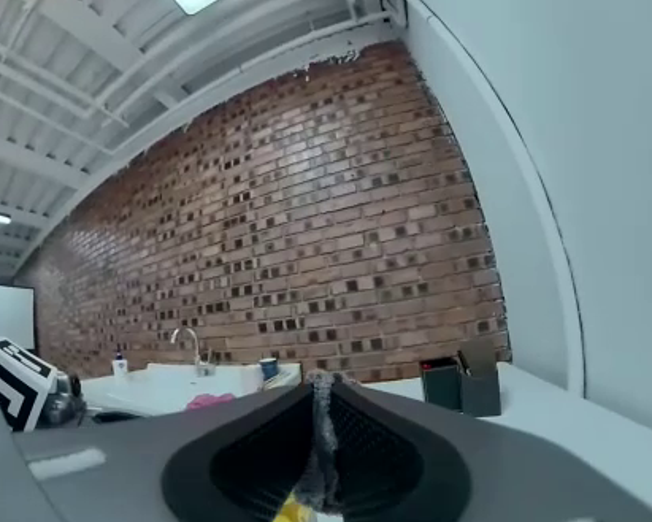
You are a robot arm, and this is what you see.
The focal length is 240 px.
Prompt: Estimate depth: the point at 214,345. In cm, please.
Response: 106.4 cm

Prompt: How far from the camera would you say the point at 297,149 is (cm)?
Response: 109.4 cm

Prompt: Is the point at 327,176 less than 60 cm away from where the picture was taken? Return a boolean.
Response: false

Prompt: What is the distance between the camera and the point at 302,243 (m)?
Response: 1.011 m

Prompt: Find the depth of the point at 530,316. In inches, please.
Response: 22.2 in

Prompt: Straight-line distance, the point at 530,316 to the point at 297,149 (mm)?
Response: 1139 mm

